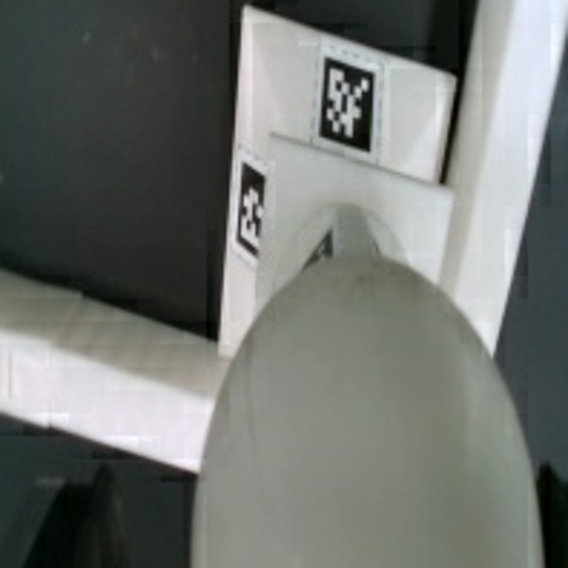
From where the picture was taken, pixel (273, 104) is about 0.19 m away.
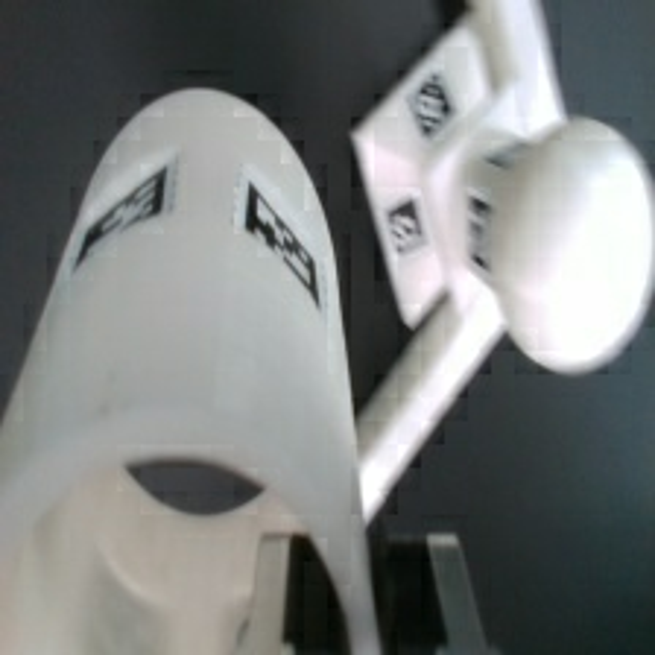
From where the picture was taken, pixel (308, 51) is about 0.28 m away.
